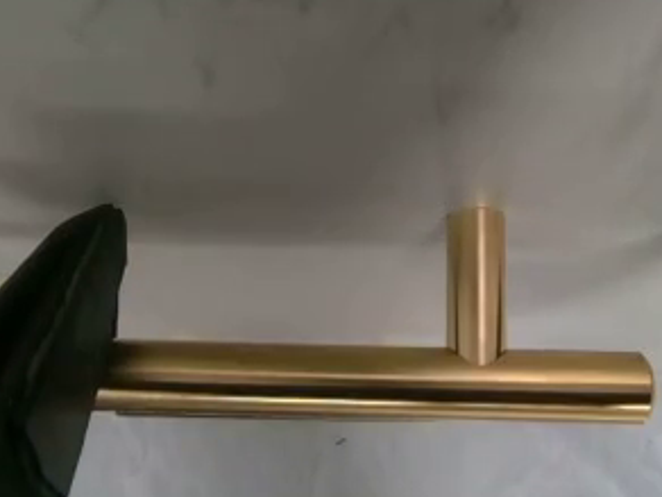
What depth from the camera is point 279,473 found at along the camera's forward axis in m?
0.487

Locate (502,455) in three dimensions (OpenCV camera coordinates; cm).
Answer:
(11.4, 13.6, 48.3)

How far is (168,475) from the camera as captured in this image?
49.0 centimetres

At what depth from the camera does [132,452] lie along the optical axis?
494 mm

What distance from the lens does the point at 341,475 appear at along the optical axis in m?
0.485

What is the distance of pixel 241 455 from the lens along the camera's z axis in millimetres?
491

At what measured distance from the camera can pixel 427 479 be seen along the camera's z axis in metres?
0.482

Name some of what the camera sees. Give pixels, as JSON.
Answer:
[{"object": "handle", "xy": [316, 377]}]

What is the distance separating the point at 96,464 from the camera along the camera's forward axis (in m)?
0.492

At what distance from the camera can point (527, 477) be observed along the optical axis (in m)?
0.479
